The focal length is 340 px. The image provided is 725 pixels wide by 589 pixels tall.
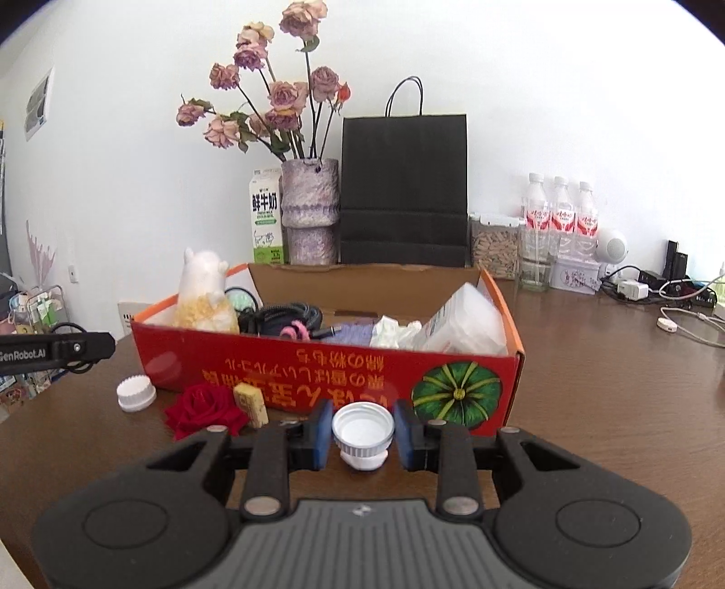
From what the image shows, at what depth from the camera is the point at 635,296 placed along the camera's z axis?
20.33 inches

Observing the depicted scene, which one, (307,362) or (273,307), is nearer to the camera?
(307,362)

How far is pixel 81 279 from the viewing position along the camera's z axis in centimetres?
112.5

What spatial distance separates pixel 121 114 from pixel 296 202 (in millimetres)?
893

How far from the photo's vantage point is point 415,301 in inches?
16.92

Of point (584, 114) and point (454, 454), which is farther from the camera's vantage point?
point (584, 114)

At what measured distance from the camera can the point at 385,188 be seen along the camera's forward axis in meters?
0.62

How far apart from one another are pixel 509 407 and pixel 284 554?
20.1 centimetres

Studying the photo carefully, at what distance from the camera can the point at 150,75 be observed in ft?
2.34

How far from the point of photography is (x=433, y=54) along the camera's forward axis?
1.864ft

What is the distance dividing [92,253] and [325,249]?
1107 mm

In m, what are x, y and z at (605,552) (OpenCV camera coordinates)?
(0.040, 0.037, 0.035)

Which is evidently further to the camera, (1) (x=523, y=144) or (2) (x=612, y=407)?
(1) (x=523, y=144)

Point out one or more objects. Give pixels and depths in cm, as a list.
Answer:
- white bottle cap (363,428): 13.1 cm
- red cardboard box (317,367): 22.5 cm
- table (589,408): 24.4 cm

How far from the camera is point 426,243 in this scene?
63.9 centimetres

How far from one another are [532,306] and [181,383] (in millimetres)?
492

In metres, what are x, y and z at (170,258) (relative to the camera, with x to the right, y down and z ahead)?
(-0.625, -0.222, 0.949)

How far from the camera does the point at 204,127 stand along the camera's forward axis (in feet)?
2.48
